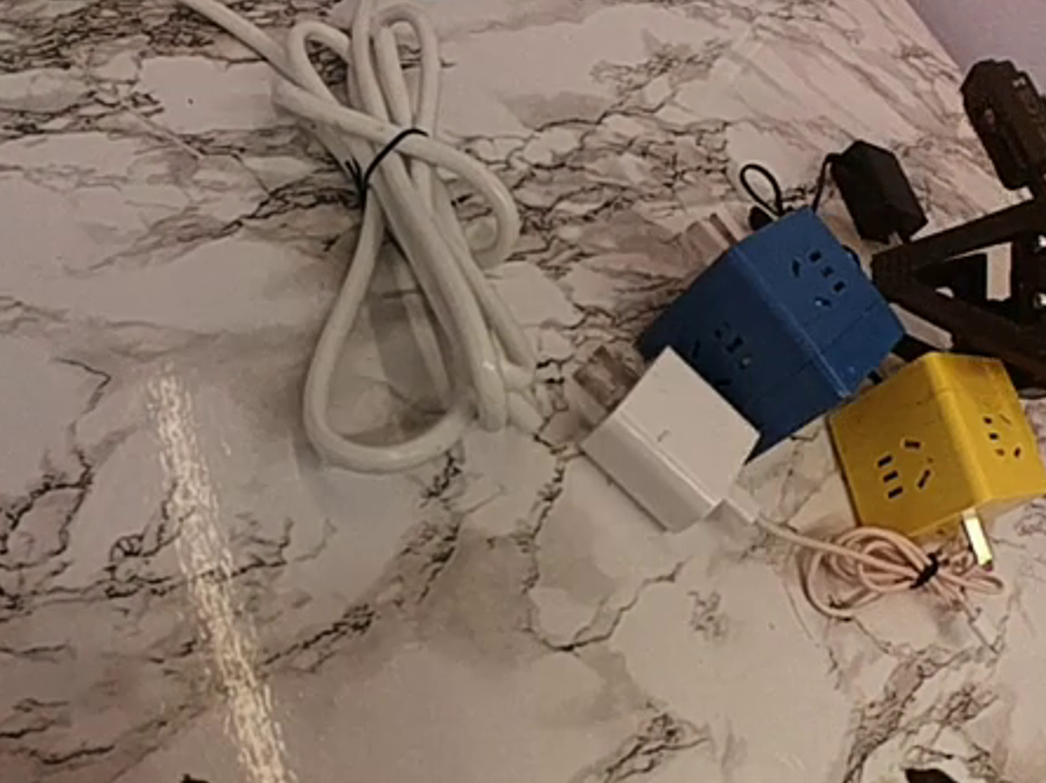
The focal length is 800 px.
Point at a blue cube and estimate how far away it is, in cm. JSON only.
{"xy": [783, 323], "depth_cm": 23.4}
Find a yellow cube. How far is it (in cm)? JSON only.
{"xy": [934, 445], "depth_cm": 26.1}
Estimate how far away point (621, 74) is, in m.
0.355
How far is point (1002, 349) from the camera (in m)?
0.250
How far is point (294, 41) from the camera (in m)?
0.241
